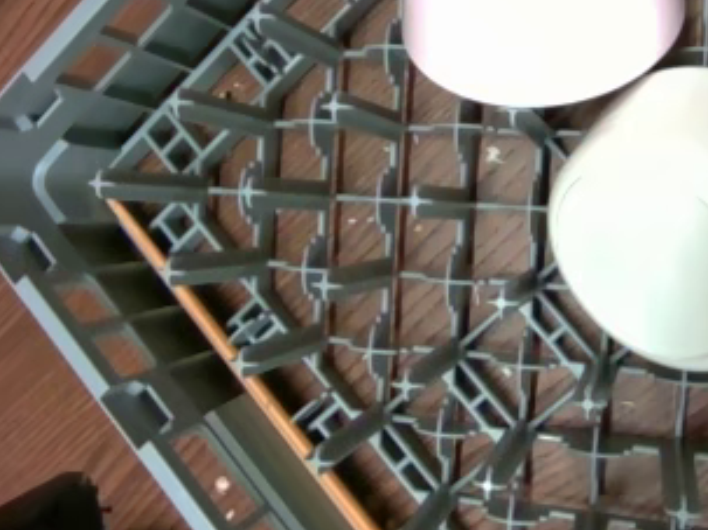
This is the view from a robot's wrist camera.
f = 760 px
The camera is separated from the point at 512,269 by 38.2 centimeters.
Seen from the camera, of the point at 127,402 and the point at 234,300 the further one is the point at 234,300.
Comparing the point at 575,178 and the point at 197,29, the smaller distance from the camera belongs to the point at 575,178.
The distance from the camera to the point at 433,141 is 39.3 centimeters.
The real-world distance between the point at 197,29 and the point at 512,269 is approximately 20.4 centimeters.
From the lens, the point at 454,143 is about 38.9 centimeters away.
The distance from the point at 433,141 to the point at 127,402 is 19.2 centimeters.
